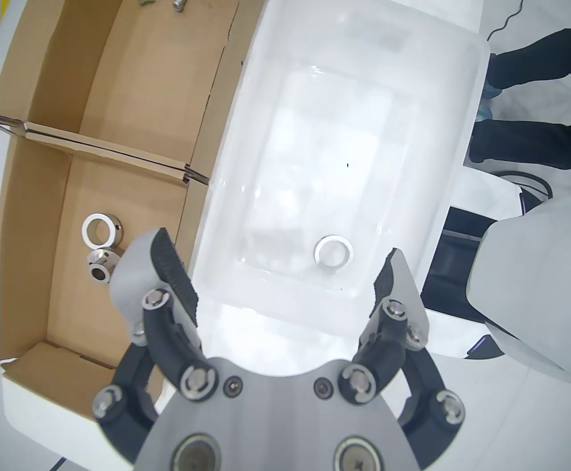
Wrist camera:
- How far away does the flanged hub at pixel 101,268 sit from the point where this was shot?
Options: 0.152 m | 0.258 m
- 0.258 m
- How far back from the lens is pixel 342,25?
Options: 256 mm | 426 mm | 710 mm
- 256 mm
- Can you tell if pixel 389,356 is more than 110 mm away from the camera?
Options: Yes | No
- No
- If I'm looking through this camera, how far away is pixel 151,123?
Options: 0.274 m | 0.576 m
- 0.274 m
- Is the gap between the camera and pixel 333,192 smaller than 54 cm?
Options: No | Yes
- Yes
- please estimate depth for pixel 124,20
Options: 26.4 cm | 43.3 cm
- 26.4 cm
